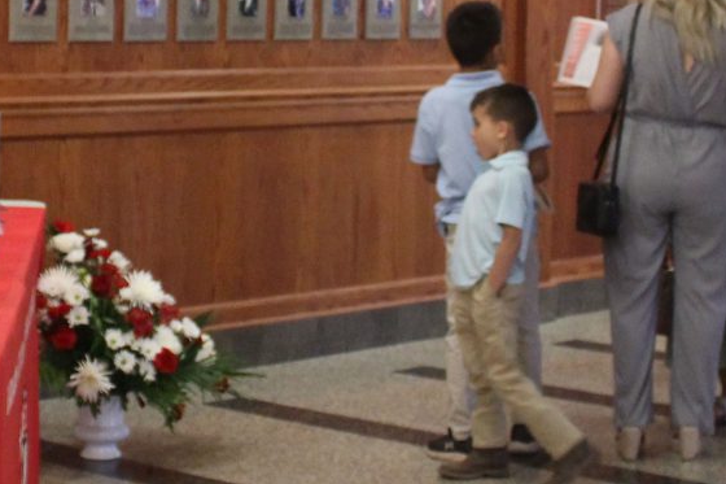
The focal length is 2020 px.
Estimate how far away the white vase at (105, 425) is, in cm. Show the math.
Endpoints: (105, 400), (105, 462)
Real size ≈ 19.1 cm
Apparent size = 462 − 400 = 62 px
Depth = focal length × real size ÷ apparent size = 2020 × 19.1 ÷ 62 = 622.3 cm
